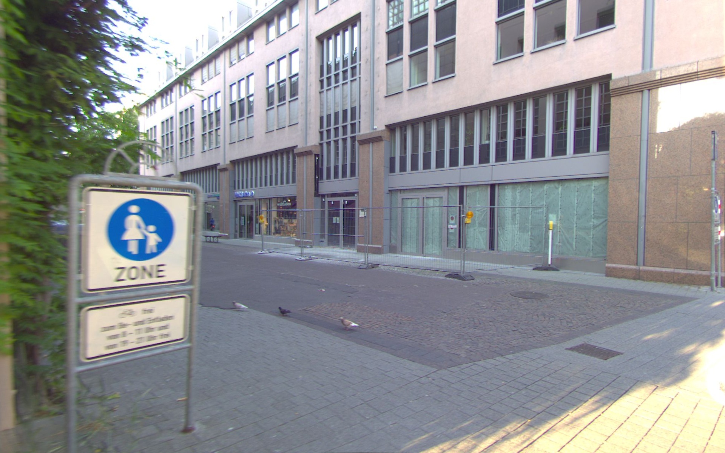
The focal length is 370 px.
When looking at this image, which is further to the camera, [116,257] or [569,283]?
[569,283]

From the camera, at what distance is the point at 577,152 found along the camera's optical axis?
38.0 feet

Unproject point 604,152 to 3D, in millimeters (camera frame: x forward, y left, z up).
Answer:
(10988, -7081, 2170)

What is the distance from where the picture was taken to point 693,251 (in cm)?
951

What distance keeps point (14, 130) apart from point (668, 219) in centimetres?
1281

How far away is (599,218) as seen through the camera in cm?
1143

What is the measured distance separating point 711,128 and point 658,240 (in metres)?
2.89

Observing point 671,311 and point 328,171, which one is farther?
point 328,171

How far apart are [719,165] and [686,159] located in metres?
0.64

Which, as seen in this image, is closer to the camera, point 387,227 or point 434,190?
point 434,190

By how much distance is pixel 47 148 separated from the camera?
10.2 ft

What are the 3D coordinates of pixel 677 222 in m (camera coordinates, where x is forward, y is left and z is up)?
(9.71, -8.16, 0.16)

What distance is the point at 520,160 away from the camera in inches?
506

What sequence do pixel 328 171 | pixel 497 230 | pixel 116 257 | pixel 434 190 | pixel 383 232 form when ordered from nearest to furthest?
pixel 116 257
pixel 497 230
pixel 434 190
pixel 383 232
pixel 328 171

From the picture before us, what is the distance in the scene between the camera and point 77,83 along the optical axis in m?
2.81

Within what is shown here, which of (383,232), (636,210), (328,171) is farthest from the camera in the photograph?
(328,171)

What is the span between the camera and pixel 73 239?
2029 millimetres

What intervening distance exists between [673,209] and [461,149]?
6.93 meters

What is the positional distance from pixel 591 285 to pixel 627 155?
4.04 metres

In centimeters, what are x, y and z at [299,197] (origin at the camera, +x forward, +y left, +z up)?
(2140, 377, 176)

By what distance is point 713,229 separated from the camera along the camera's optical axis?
29.7ft

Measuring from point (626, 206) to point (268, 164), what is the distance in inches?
786

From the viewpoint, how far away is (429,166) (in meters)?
15.5
